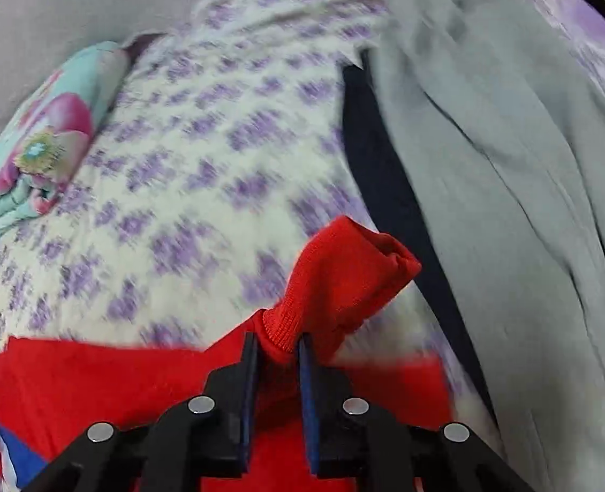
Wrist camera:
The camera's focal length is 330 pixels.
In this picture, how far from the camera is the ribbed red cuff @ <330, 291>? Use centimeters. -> Around 12.9 cm
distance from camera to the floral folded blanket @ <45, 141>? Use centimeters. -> Around 39.7 cm
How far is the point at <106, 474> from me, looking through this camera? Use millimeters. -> Around 47 mm
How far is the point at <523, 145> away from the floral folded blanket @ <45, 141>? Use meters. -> Around 0.617 m
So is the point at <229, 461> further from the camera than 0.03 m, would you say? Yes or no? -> Yes
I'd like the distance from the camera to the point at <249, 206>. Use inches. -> Around 12.1 in
